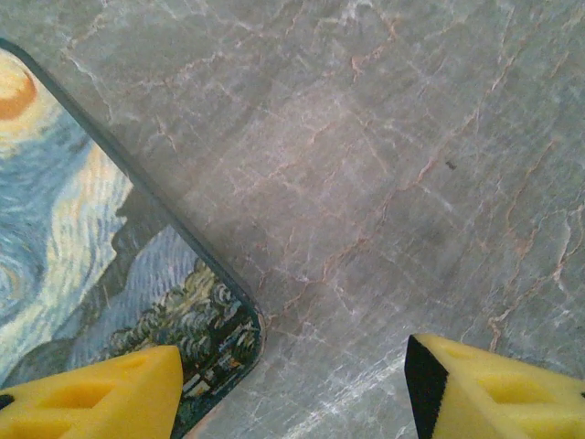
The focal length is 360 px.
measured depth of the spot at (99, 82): 18 cm.
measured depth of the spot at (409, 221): 20 cm.
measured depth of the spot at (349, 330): 19 cm.
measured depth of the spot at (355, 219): 19 cm.
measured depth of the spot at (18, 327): 10 cm.
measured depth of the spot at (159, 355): 8 cm.
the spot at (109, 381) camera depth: 7 cm.
